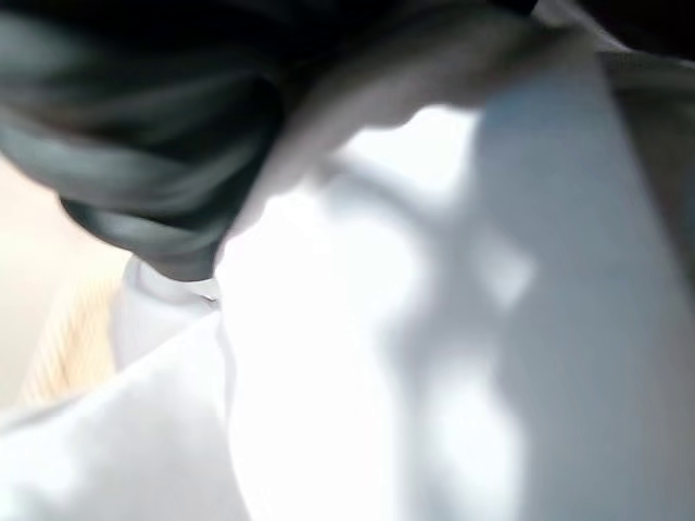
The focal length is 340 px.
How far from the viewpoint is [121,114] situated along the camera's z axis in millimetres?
72

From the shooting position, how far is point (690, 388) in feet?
0.270

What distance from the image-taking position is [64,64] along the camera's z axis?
0.062 metres

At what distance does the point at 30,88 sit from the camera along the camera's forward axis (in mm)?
64
